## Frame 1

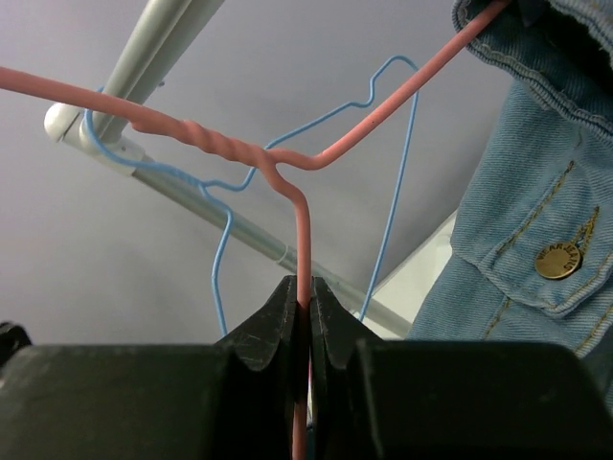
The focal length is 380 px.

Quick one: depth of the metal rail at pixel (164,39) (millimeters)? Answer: around 166 mm
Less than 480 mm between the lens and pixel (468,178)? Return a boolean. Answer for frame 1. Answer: false
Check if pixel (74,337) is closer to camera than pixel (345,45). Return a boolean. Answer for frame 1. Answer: false
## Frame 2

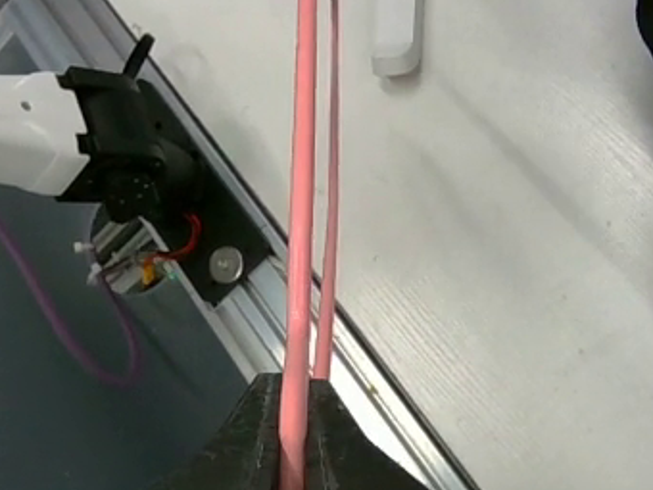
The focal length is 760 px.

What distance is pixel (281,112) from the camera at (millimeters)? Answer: around 595 mm
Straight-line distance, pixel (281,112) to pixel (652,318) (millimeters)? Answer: around 304 mm
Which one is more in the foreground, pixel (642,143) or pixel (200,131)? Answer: pixel (642,143)
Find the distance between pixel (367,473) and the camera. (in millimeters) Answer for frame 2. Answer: around 91 mm
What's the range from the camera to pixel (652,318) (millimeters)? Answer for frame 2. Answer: around 470 mm
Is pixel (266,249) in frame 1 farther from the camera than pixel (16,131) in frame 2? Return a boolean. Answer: false
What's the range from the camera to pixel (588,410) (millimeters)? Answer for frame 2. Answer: around 476 mm
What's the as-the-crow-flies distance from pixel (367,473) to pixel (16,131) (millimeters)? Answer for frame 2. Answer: around 398 mm
